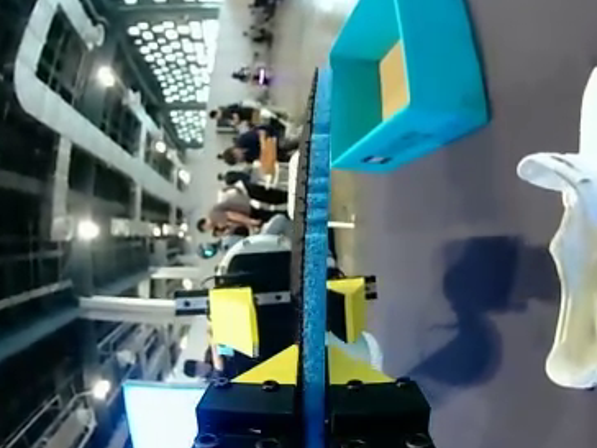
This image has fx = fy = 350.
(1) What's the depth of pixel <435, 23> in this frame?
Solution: 0.42 meters.
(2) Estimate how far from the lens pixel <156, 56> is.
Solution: 6.74 meters.
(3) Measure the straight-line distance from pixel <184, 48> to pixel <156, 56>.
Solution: 0.70 meters.
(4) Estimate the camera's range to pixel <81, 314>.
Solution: 5.67 meters.
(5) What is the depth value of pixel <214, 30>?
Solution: 6.51 meters.
